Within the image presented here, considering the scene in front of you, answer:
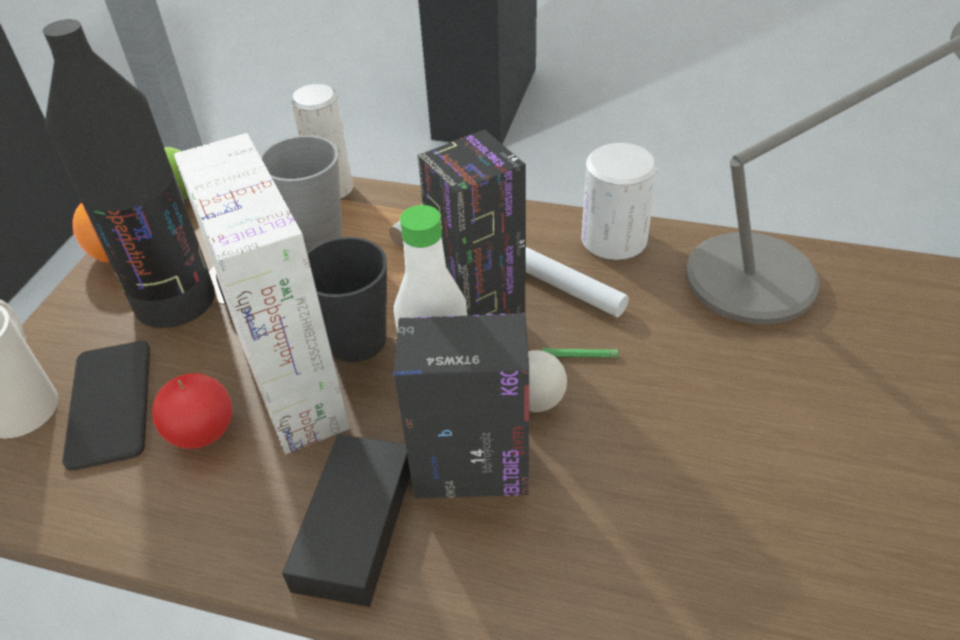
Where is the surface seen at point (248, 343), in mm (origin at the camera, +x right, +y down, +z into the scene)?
(-181, 18, 647)

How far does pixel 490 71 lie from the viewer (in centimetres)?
237.7

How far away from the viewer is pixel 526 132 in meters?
2.618

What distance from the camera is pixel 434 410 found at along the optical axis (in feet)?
2.059

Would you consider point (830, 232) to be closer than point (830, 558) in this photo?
No

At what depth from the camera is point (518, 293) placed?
31.90 inches

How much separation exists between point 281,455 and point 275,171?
1.097 feet

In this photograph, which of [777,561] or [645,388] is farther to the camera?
[645,388]

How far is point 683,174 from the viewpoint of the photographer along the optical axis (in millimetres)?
2431

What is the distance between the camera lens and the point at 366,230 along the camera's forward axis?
38.33 inches

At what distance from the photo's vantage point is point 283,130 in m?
2.679

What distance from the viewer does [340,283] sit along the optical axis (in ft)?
2.732

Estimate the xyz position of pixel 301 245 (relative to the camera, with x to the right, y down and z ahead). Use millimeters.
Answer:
(-132, -55, 609)

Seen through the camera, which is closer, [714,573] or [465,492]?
[714,573]

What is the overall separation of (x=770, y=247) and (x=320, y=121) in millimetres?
518

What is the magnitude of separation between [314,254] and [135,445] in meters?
0.240

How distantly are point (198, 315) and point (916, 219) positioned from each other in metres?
2.038
